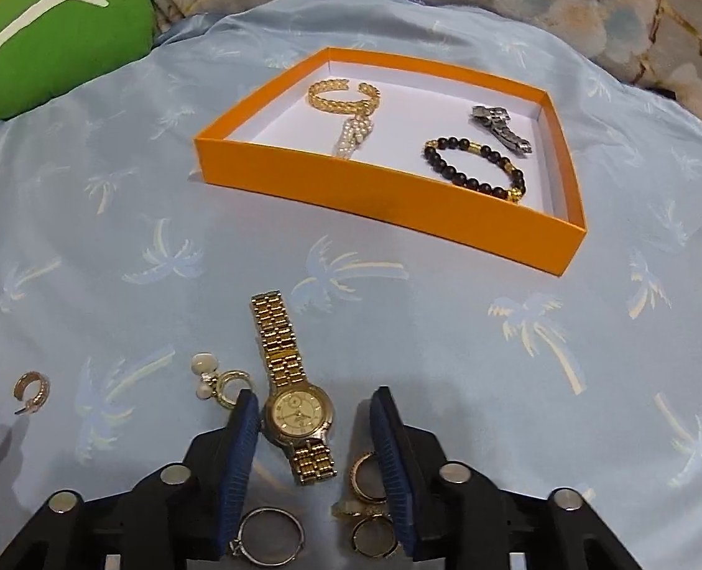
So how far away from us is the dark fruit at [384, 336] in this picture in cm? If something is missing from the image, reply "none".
none
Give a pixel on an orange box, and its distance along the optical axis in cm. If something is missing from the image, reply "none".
[376, 201], 18.3cm
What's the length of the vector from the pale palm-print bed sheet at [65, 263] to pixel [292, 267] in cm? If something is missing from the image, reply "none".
12.7
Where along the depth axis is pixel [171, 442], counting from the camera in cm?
11.3
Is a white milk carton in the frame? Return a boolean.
false
